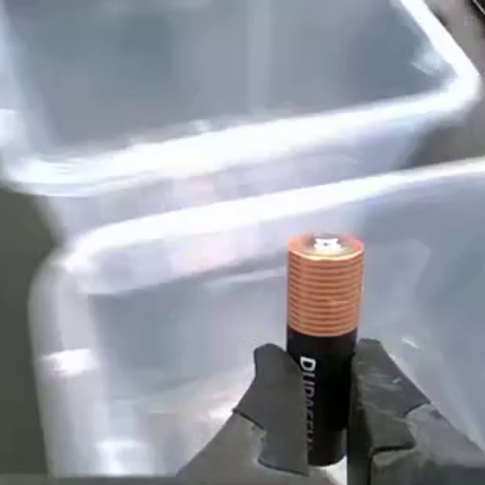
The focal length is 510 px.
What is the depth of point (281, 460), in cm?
6.2
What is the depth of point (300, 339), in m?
0.099
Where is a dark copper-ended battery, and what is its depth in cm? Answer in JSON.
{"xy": [324, 253], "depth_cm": 9.4}
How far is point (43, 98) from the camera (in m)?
0.350
